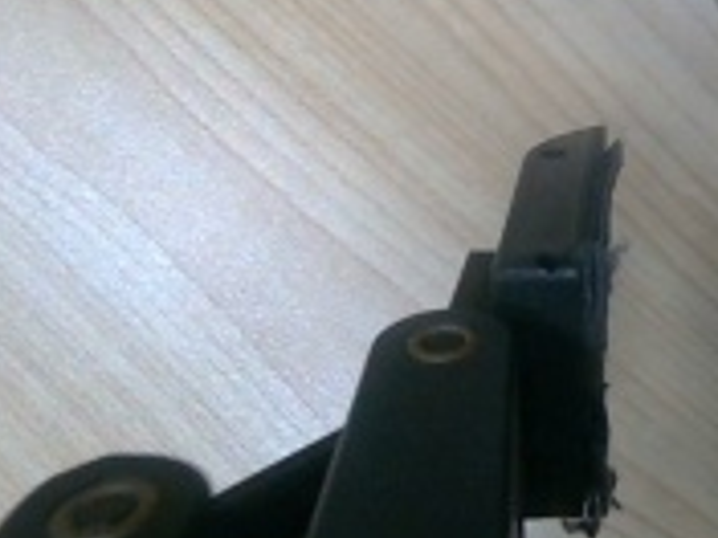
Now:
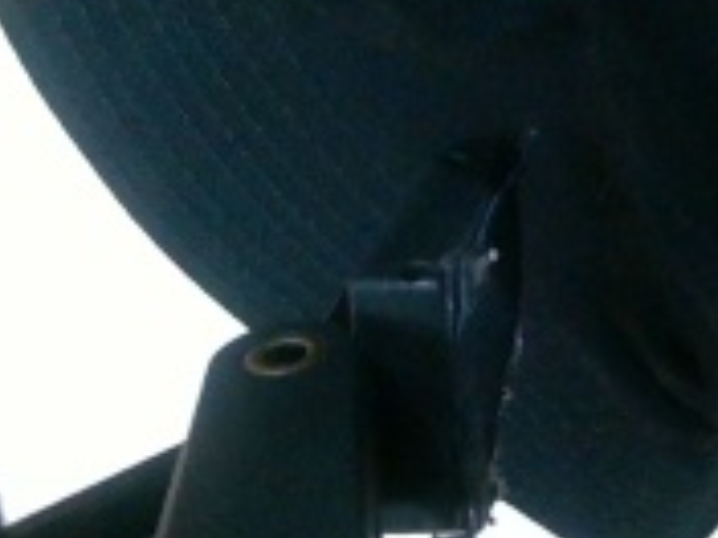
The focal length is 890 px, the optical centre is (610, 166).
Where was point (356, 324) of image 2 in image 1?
on the gripper
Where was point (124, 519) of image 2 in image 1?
on the gripper
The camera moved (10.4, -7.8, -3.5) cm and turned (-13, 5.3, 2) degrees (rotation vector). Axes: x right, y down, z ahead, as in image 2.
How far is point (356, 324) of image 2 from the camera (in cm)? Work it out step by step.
Match in image 1: it moves with the camera, so can't triangulate
Estimated depth ~ 7.2 cm
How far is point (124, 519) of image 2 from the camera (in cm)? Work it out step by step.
Match in image 1: it moves with the camera, so can't triangulate
Estimated depth ~ 6.4 cm
